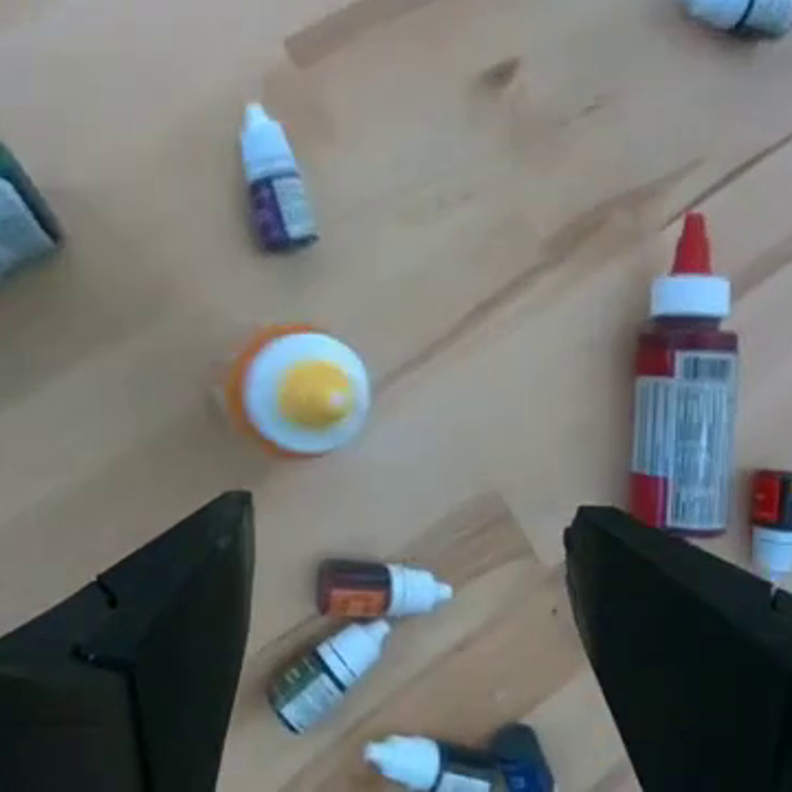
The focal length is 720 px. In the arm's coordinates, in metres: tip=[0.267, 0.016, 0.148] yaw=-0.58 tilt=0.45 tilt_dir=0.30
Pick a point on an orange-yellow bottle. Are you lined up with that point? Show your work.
Orange-yellow bottle: at (295, 383)
Spot straight below the gripper: (262, 460)
Gap right in the image ≈ -0.010 m (measured parallel to the ground, though from here the point appears right of the landing spot)
Gap up in the image ≈ 0.024 m
Image right, in the arm's axes = (cos(yaw), sin(yaw)) = (cos(-0.58), sin(-0.58)) = (0.836, -0.548)
Image up, in the arm's axes = (-sin(yaw), cos(yaw)) = (0.548, 0.836)
Move = gap right × image right + gap up × image up = -0.010 × (0.836, -0.548) + 0.024 × (0.548, 0.836) = (0.005, 0.026) m
Goal = tip + move = (0.267, 0.016) + (0.005, 0.026) = (0.272, 0.042) m
Distance to move = √(0.005² + 0.026²) = 0.026 m
Lined up (within 0.02 m)? 0.026 ≥ 0.02, so no
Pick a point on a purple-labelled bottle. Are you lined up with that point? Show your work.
Purple-labelled bottle: at (282, 210)
Spot straight below the gripper: (262, 460)
Gap right in the image ≈ 0.003 m
Gap up in the image ≈ 0.081 m
Image right, in the arm's axes = (cos(yaw), sin(yaw)) = (cos(-0.58), sin(-0.58)) = (0.836, -0.548)
Image up, in the arm's axes = (-sin(yaw), cos(yaw)) = (0.548, 0.836)
Move = gap right × image right + gap up × image up = 0.003 × (0.836, -0.548) + 0.081 × (0.548, 0.836) = (0.047, 0.066) m
Goal = tip + move = (0.267, 0.016) + (0.047, 0.066) = (0.314, 0.082) m
Distance to move = √(0.047² + 0.066²) = 0.081 m
Lined up (within 0.02 m)? 0.081 ≥ 0.02, so no
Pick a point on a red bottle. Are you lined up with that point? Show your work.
Red bottle: at (687, 350)
Spot straight below the gripper: (262, 460)
Gap right in the image ≈ 0.146 m
Gap up in the image ≈ 0.038 m
Image right, in the arm's axes = (cos(yaw), sin(yaw)) = (cos(-0.58), sin(-0.58)) = (0.836, -0.548)
Image up, in the arm's axes = (-sin(yaw), cos(yaw)) = (0.548, 0.836)
Move = gap right × image right + gap up × image up = 0.146 × (0.836, -0.548) + 0.038 × (0.548, 0.836) = (0.143, -0.048) m
Goal = tip + move = (0.267, 0.016) + (0.143, -0.048) = (0.410, -0.032) m
Distance to move = √(0.143² + (-0.048)²) = 0.151 m
Lined up (within 0.02 m)? 0.151 ≥ 0.02, so no
